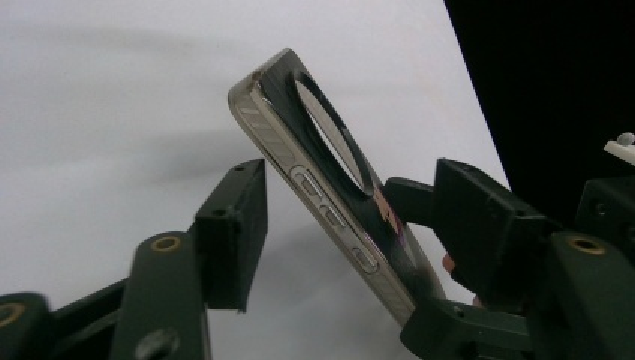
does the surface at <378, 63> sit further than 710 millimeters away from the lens no
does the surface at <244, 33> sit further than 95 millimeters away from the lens yes
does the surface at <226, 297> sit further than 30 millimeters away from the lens yes
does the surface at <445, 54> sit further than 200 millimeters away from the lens yes
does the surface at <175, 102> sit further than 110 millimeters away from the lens yes
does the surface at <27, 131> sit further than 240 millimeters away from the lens no
